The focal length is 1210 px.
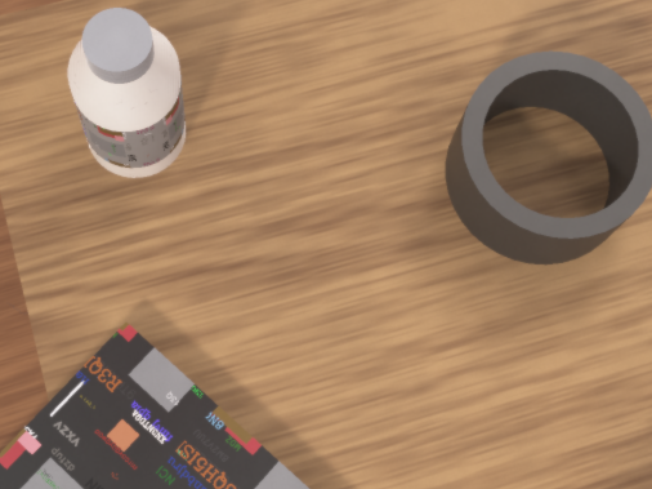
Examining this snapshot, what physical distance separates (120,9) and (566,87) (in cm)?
23.0

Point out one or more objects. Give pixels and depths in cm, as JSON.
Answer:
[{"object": "bottle", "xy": [128, 93], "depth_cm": 52.8}]

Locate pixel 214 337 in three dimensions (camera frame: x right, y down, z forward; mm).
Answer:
(-54, 45, 592)

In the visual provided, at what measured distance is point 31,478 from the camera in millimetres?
550

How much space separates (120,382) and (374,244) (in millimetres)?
143

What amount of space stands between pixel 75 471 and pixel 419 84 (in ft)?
0.86

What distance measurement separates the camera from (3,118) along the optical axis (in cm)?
61.4

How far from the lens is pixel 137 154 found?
578mm

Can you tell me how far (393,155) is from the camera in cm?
62.4

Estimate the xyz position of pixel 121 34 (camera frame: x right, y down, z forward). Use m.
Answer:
(-0.087, -0.090, 0.514)

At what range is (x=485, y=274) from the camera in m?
0.61

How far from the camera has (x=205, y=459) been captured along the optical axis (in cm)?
55.8

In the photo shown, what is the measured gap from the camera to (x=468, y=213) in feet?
1.97

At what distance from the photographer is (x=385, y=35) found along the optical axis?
64.3 cm
